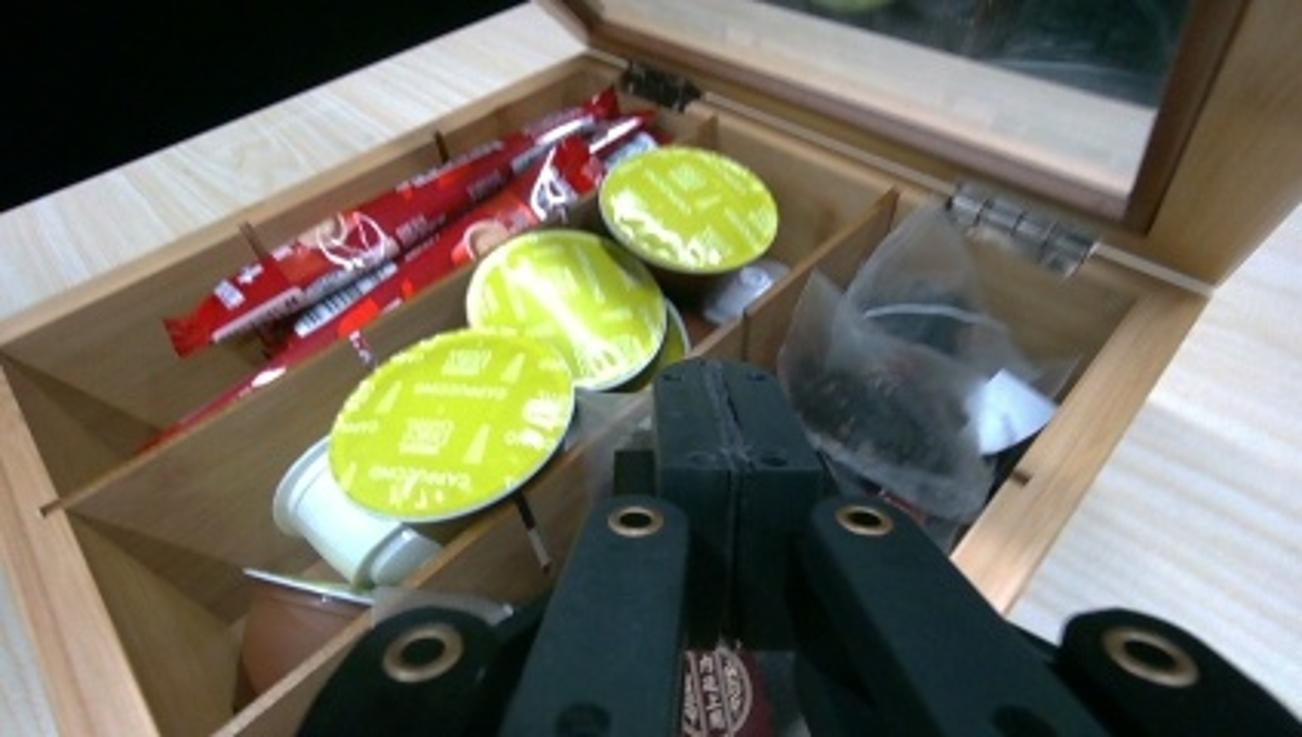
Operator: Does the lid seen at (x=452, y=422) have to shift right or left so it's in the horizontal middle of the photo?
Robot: right
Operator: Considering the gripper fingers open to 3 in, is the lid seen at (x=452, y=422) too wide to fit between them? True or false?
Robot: false
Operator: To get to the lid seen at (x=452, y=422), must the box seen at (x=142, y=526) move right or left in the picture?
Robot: right
